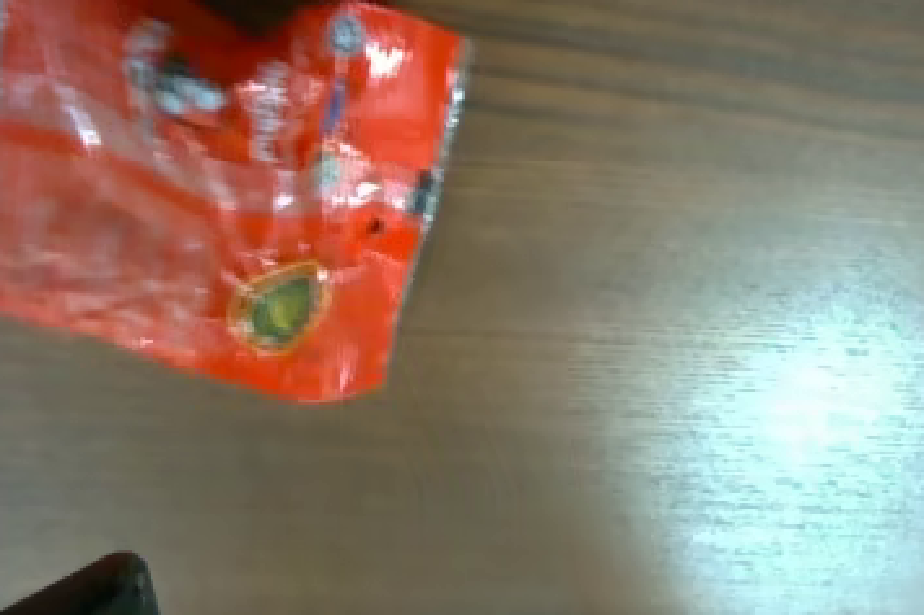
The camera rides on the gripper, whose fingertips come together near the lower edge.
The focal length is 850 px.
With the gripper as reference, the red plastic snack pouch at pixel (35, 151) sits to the left.
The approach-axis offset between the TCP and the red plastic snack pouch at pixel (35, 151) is 112 millimetres.
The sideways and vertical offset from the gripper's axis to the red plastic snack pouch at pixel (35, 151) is 119 millimetres to the left and 22 millimetres up.
